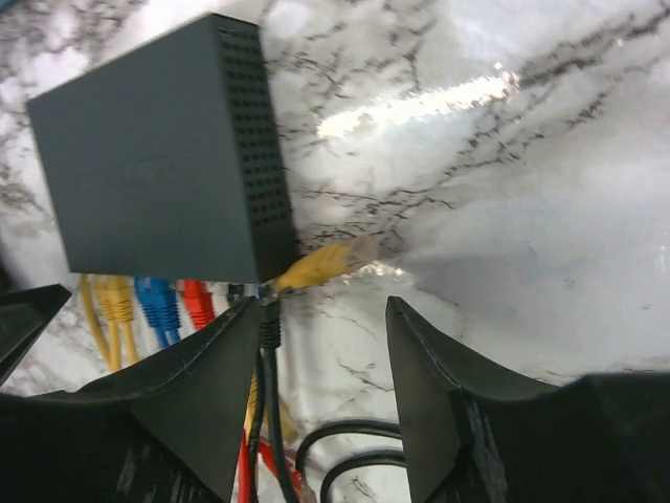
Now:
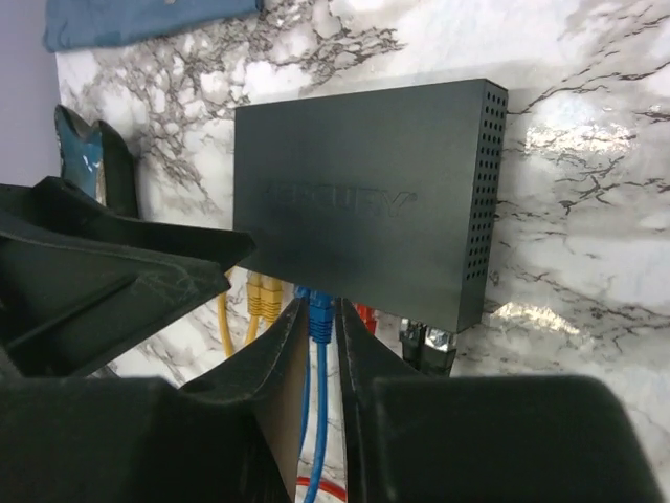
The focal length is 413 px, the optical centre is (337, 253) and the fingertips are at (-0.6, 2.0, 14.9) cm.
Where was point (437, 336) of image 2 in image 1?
[254, 291]
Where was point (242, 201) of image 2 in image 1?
[62, 206]
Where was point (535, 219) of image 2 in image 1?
[299, 134]
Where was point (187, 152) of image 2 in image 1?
[14, 173]
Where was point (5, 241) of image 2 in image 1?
out of view
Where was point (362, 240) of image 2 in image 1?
[163, 210]
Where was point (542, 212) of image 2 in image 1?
[302, 124]
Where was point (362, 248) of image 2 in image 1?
[165, 219]
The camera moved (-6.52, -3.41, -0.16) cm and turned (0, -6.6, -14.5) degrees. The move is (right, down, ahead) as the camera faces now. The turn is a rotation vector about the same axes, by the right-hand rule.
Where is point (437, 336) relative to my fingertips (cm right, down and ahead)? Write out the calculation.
Match in image 1: (254, 291)
Lens distortion: small
With the camera's turn undone = (254, 291) rotated by (0, 6.6, 14.5) degrees = (295, 275)
Parallax in x = 295 - 437 = -142 px
Pixels from centre = 295 - 337 = -42 px
Depth = (focal length · move right - pixels from centre · move ahead) / parallax = (413 · (-6.52) - (-42) · (-0.16)) / (-142) = (-2692.76 - 6.72) / (-142) = -2699.48 / (-142) = 19.0 cm
Right of the camera = (x - centre x) · depth / focal length = (437 - 337) · 19.0 / 413 = 4.6 cm
Down from the camera = (y - centre y) · depth / focal length = (336 - 253) · 19.0 / 413 = 3.8 cm
From the fingertips = (right, down, depth) - fingertips = (4.6, 3.8, 19.0) - (-0.6, 2.0, 14.9) = (5.2, 1.8, 4.1) cm
Between the fingers? no
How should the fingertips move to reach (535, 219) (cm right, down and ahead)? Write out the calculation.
Match in image 1: (299, 134)
Lens distortion: small
With the camera's turn undone = (299, 134) rotated by (0, 6.6, 14.5) degrees = (377, 134)
Parallax in x = 377 - 535 = -158 px
Pixels from centre = 377 - 337 = 40 px
Depth = (focal length · move right - pixels from centre · move ahead) / parallax = (413 · (-6.52) - 40 · (-0.16)) / (-158) = (-2692.76 - (-6.4)) / (-158) = -2686.36 / (-158) = 17.0 cm
Right of the camera = (x - centre x) · depth / focal length = (535 - 337) · 17.0 / 413 = 8.2 cm
Down from the camera = (y - centre y) · depth / focal length = (219 - 253) · 17.0 / 413 = -1.4 cm
From the fingertips = (right, down, depth) - fingertips = (8.2, -1.4, 17.0) - (-0.6, 2.0, 14.9) = (8.8, -3.4, 2.1) cm
Between the fingers? no
